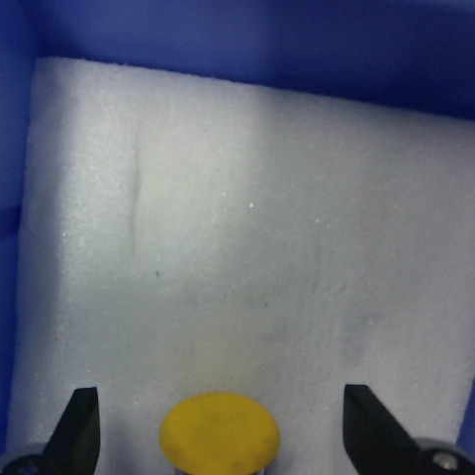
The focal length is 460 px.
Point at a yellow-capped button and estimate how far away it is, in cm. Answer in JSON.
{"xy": [216, 432], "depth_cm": 14.6}
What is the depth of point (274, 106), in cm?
15.6
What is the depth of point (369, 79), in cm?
14.6
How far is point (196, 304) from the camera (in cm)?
16.4
